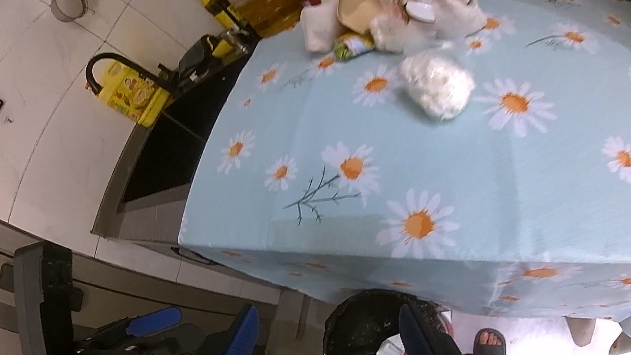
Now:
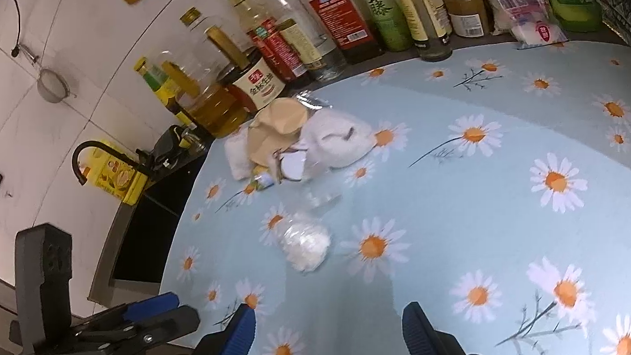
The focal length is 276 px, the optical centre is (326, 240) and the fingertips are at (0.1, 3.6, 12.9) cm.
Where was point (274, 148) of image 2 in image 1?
[376, 9]
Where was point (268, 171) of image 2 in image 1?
[361, 37]
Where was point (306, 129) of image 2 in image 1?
out of view
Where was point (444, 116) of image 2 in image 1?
[542, 19]
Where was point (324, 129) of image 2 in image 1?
out of view
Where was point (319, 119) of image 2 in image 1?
out of view
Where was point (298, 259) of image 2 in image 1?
[442, 97]
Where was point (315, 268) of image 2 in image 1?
[455, 114]
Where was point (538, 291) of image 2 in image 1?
out of view
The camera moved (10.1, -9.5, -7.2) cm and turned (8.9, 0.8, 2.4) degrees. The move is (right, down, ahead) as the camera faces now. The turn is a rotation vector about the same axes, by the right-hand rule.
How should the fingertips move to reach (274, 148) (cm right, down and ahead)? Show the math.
Match in image 1: (376, 9)
Lens distortion: too large to triangulate
Depth ≈ 32.3 cm
Right of the camera ≈ -6.4 cm
Down from the camera ≈ -11.3 cm
From the fingertips = (right, down, depth) − fingertips = (-6.4, -11.3, 32.3) − (0.1, 3.6, 12.9) = (-6.5, -14.9, 19.4) cm
Is that point where the fingertips would close? no
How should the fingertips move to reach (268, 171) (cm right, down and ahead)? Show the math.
Match in image 1: (361, 37)
Lens distortion: too large to triangulate
Depth ≈ 34.9 cm
Right of the camera ≈ -7.7 cm
Down from the camera ≈ -9.1 cm
From the fingertips = (right, down, depth) − fingertips = (-7.7, -9.1, 34.9) − (0.1, 3.6, 12.9) = (-7.8, -12.7, 22.0) cm
Is that point where the fingertips would close? no
